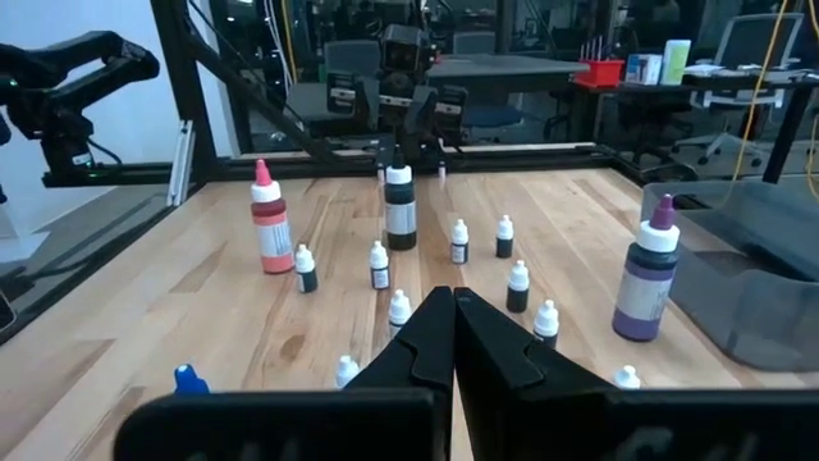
Q1. Moving leftward in the image from the tiny white-capped bottle at pixel (x=379, y=260), is the gripper heading toward or away from the small bottle at pixel (x=518, y=277)?
A1. away from

Q2. From the camera's view, the space between the tiny white-capped bottle at pixel (x=379, y=260) and the small bottle at pixel (x=518, y=277) lies on which side of the tiny white-capped bottle at pixel (x=379, y=260), right or left?
A2. right

Q3. Gripper's leading side when heading for the white cap at pixel (x=547, y=324), camera view: right or left?
A3. right

